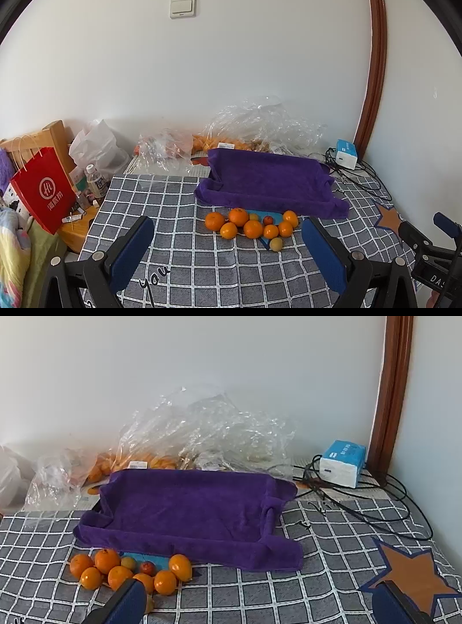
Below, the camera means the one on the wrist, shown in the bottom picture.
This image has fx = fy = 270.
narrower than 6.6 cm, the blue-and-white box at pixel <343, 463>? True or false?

False.

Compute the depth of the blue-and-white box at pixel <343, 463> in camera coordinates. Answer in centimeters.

55.9 cm.

